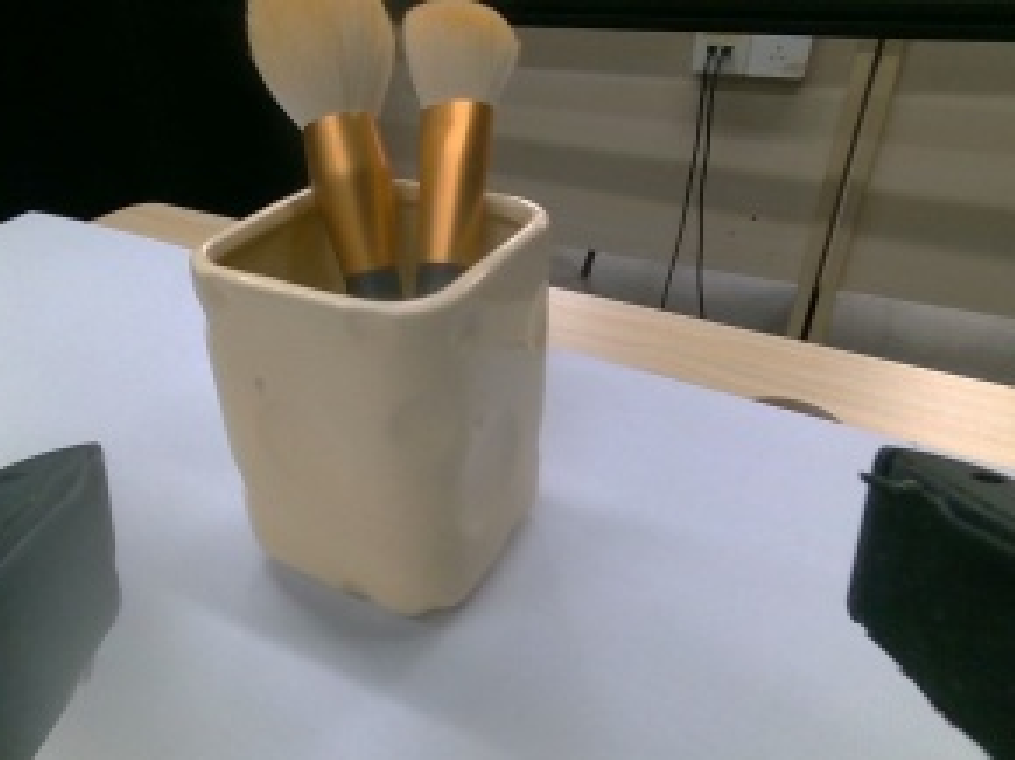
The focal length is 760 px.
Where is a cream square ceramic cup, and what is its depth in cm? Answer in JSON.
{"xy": [379, 394], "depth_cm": 18.1}
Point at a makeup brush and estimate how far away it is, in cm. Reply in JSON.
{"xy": [323, 43], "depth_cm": 21.0}
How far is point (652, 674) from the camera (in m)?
0.21
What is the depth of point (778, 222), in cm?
130.9
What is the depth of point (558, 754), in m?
0.20
